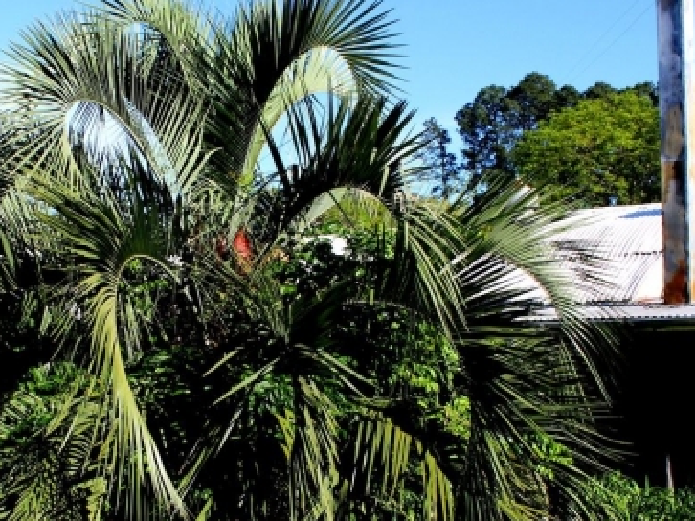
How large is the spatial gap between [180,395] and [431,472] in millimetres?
1428

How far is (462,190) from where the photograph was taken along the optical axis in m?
6.37

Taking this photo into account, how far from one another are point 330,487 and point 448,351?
1.11m

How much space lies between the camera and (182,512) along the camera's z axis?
5353mm

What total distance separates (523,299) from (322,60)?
93.2 inches

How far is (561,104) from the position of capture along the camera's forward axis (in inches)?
2260

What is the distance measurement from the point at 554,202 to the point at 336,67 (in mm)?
1981

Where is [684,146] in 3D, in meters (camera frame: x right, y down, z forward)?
(3.58, -1.21, 12.72)

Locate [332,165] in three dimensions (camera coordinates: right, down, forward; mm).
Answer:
(-87, -516, 6279)

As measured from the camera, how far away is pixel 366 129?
6.00 m

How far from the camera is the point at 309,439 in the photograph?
214 inches

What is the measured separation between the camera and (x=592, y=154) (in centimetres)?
3736

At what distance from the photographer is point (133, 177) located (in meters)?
6.17

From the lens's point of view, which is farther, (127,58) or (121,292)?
(127,58)

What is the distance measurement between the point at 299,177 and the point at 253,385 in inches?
50.2

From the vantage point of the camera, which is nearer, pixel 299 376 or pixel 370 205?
pixel 299 376

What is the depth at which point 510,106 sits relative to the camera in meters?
60.3

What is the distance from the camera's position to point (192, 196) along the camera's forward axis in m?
6.82

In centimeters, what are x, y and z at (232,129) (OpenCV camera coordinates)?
(-73, -83, 722)

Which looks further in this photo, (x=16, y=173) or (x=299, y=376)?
(x=16, y=173)

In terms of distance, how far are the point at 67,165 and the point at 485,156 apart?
53472 mm
